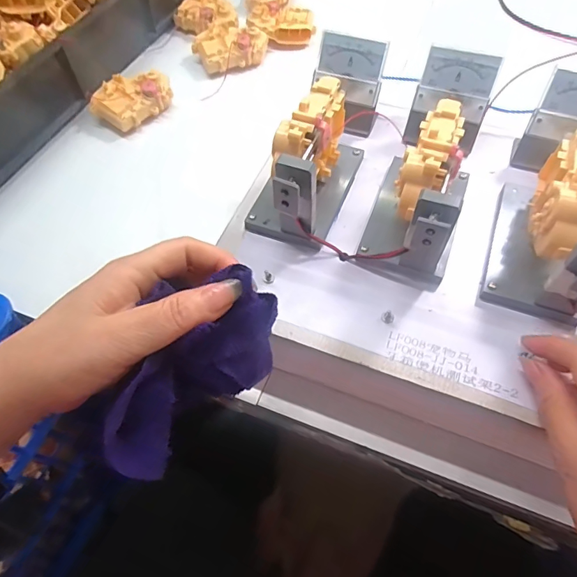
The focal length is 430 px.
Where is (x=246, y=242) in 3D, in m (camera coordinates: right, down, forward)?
(-0.035, -0.038, 0.356)

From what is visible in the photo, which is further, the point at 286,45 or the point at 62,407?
the point at 286,45

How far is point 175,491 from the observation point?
50.4cm

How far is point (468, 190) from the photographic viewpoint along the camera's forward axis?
1.238 feet

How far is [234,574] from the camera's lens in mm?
483

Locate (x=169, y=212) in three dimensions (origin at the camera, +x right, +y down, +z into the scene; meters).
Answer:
(-0.179, -0.114, 0.643)

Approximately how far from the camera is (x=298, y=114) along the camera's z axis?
321mm

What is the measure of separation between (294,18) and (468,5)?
284mm

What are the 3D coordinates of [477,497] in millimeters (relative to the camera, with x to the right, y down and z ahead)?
(144, 159, 326)

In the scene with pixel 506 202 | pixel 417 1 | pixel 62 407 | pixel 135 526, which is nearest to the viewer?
pixel 62 407

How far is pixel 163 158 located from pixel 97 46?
152 millimetres

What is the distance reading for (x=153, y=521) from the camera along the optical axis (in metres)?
0.486

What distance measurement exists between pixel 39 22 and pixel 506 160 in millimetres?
549

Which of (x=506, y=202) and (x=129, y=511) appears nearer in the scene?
(x=506, y=202)

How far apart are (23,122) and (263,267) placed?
35.4 cm

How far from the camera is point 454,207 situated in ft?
0.886

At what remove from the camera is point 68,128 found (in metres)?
0.533

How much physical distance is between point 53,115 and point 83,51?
8.8 centimetres

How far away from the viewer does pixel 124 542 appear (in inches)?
18.76

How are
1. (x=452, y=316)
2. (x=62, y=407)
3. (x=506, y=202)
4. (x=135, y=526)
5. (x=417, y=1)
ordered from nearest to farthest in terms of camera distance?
1. (x=62, y=407)
2. (x=452, y=316)
3. (x=506, y=202)
4. (x=135, y=526)
5. (x=417, y=1)

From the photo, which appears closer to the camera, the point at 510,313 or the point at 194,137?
the point at 510,313

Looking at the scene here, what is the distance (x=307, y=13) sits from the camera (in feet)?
2.044

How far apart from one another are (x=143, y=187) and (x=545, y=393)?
54.0 cm
